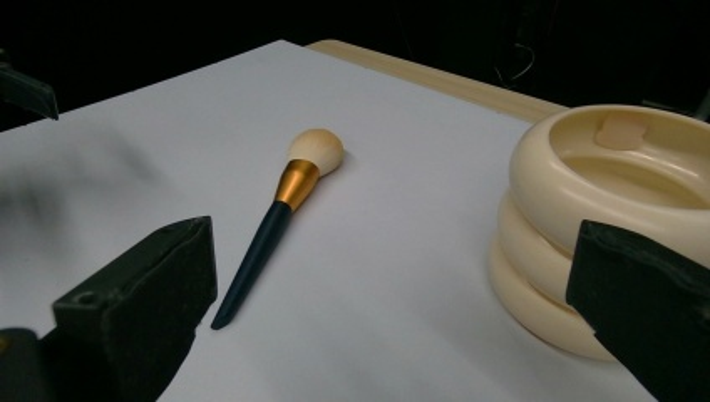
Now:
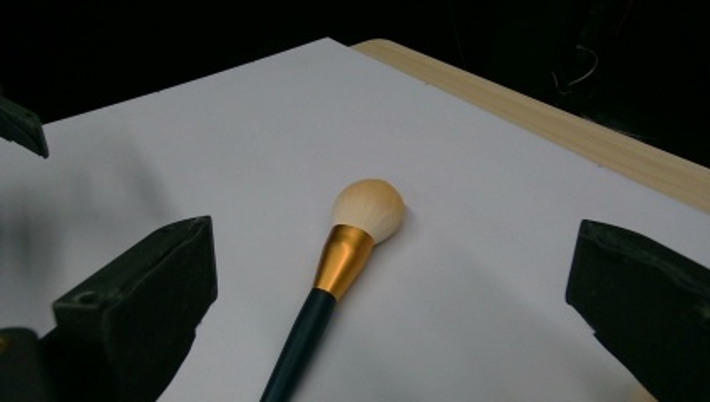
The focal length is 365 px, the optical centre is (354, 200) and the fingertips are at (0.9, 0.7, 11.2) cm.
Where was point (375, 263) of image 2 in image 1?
[322, 188]
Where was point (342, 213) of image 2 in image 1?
[294, 152]
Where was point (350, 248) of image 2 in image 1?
[301, 174]
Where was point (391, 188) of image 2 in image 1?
[331, 134]
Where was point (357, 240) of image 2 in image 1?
[306, 168]
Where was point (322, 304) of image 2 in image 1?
[279, 210]
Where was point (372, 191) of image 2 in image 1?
[316, 136]
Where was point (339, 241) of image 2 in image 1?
[293, 169]
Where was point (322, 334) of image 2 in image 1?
[281, 230]
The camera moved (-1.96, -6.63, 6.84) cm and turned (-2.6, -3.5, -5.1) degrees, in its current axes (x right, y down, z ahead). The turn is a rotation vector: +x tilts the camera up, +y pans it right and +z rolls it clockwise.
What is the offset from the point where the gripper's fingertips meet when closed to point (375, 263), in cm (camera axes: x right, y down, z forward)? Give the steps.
Same point in image 1: (322, 188)
Lens distortion: small
Without the rotation = (322, 188) rotated by (2.6, 3.5, 5.1) degrees = (346, 170)
Disparity in y = 170 − 263 = -93 px
Pixels from centre = 170 − 200 = -30 px
Depth = (focal length × move down − pixels from centre × move ahead) / disparity = (365 × (-6.63) − (-30) × 6.84) / (-93) = (-2419.95 − (-205.2)) / (-93) = -2214.75 / (-93) = 23.8 cm
Right of the camera = (x − centre x) × depth / focal length = (375 − 354) × 23.8 / 365 = 1.4 cm
Down from the camera = (y − centre y) × depth / focal length = (263 − 200) × 23.8 / 365 = 4.1 cm
From the fingertips = (right, down, depth) − fingertips = (1.4, 4.1, 23.8) − (0.9, 0.7, 11.2) = (0.5, 3.4, 12.6) cm
Would closing now pinch that exact spot? no
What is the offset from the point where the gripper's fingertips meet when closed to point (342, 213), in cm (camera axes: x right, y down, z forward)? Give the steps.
Same point in image 1: (294, 152)
Lens distortion: small
Without the rotation = (294, 152) rotated by (2.6, 3.5, 5.1) degrees = (322, 131)
Disparity in y = 131 − 213 = -82 px
Pixels from centre = 131 − 200 = -69 px
Depth = (focal length × move down − pixels from centre × move ahead) / disparity = (365 × (-6.63) − (-69) × 6.84) / (-82) = (-2419.95 − (-471.96)) / (-82) = -1947.99 / (-82) = 23.8 cm
Right of the camera = (x − centre x) × depth / focal length = (342 − 354) × 23.8 / 365 = -0.8 cm
Down from the camera = (y − centre y) × depth / focal length = (213 − 200) × 23.8 / 365 = 0.8 cm
From the fingertips = (right, down, depth) − fingertips = (-0.8, 0.8, 23.8) − (0.9, 0.7, 11.2) = (-1.7, 0.1, 12.6) cm
Would closing now pinch that exact spot? no
